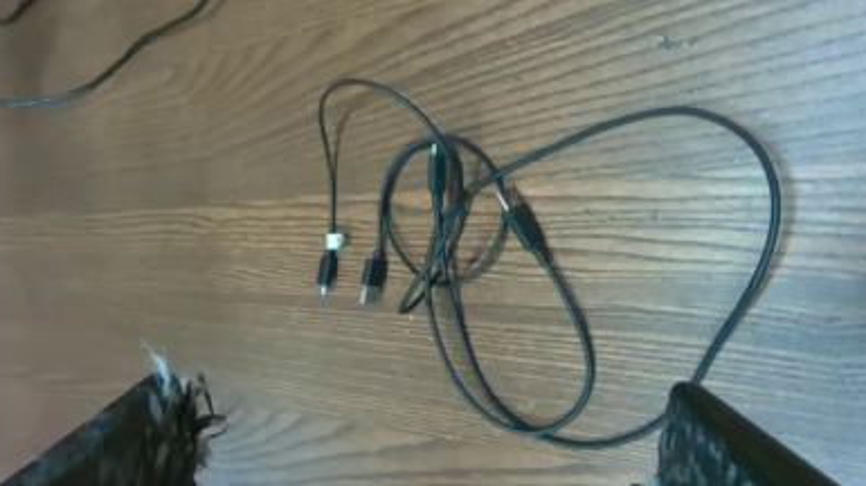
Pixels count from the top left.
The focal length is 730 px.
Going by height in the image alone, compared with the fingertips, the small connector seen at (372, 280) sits higher.
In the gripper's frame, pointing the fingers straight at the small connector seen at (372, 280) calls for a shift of 0.048 metres to the left and 0.216 metres down.
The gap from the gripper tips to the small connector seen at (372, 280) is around 0.408 metres.
